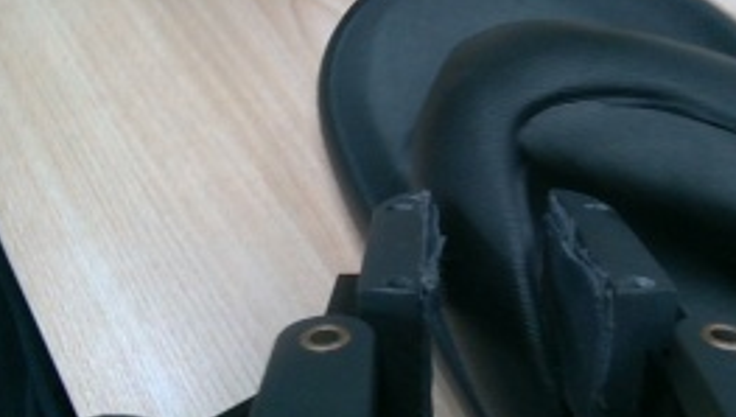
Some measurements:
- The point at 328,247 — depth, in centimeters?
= 17.9
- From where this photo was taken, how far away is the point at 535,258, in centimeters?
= 9.8
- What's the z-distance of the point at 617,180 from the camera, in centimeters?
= 11.9
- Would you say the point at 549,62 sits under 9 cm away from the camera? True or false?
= False.
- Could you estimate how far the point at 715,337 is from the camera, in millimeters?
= 67
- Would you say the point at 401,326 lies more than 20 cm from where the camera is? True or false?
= False.
